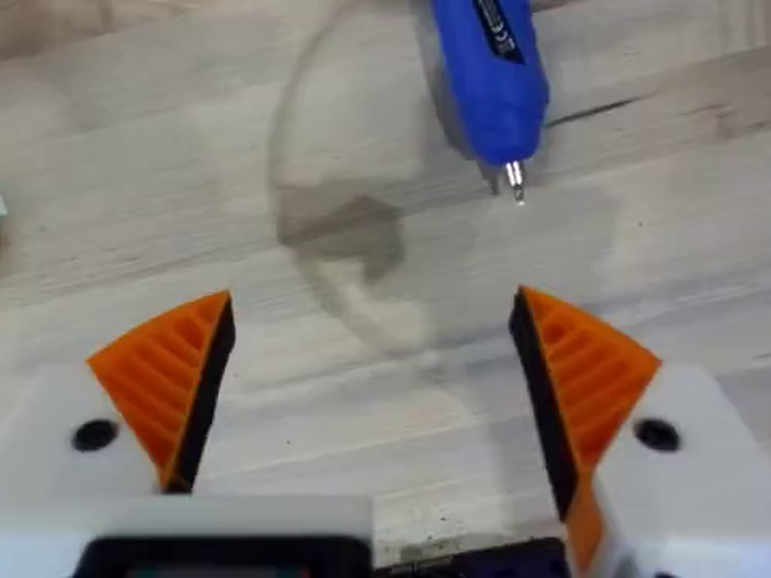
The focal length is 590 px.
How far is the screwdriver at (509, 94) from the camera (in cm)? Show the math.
Real size ≈ 4.5 cm
Edges: (456, 107), (547, 86)
Size in pixels = √((547 − 456)² + (107 − 86)²) = 93 px
Distance = focal length × real size ÷ size in pixels = 590 × 4.5 ÷ 93 = 28.5 cm
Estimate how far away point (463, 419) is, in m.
0.39
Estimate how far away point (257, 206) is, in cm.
34.8
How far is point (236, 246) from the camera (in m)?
0.35
